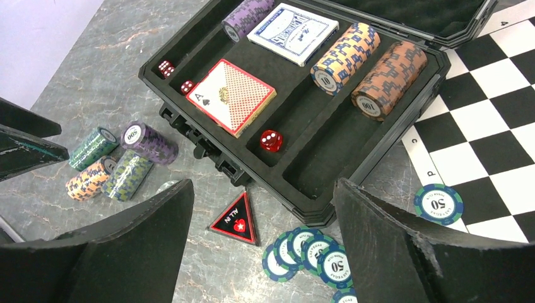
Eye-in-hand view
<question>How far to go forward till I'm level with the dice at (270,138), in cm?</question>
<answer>10.6 centimeters</answer>
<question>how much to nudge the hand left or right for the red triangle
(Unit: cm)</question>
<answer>left by 3.7 centimeters</answer>
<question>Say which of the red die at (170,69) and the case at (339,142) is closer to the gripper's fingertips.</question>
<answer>the case</answer>
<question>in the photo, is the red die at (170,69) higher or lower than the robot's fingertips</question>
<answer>higher</answer>
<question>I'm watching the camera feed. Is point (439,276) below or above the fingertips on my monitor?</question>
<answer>below</answer>
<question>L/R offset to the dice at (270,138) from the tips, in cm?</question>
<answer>right by 0.6 centimeters</answer>
